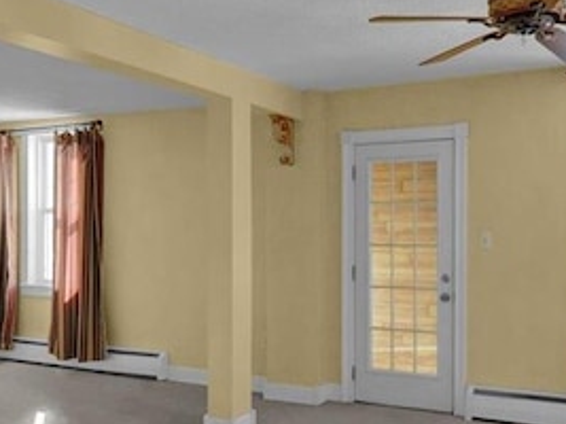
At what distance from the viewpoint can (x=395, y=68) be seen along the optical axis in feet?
15.7

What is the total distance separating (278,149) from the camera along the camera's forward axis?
19.3 feet

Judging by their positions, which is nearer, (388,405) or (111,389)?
(388,405)

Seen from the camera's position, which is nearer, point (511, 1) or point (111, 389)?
point (511, 1)

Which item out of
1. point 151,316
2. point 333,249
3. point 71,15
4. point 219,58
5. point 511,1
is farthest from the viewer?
point 151,316

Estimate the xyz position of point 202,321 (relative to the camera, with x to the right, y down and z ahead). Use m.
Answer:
(-0.70, 1.00, 6.44)

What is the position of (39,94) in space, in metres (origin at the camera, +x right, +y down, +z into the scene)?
(-1.96, -0.96, 6.14)

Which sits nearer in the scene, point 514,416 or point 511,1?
point 511,1

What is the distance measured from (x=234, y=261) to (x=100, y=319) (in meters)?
2.64

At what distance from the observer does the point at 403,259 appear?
5292 millimetres

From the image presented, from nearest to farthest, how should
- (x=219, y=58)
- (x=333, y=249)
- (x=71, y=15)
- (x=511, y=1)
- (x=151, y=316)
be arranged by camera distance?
(x=511, y=1) → (x=71, y=15) → (x=219, y=58) → (x=333, y=249) → (x=151, y=316)

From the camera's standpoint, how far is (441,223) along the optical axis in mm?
5098

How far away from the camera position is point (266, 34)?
4009mm

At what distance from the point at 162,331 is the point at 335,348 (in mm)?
1894

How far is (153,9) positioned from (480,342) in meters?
3.11

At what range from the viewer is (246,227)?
4.82 meters

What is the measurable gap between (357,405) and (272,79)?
2.58 meters

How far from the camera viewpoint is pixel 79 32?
12.0ft

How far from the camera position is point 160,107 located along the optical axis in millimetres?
6593

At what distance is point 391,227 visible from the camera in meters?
5.36

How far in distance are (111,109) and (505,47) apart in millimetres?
3937

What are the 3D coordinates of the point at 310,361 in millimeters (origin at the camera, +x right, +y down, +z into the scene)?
(237, 1204, 5539)

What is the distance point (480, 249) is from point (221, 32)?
2367 millimetres
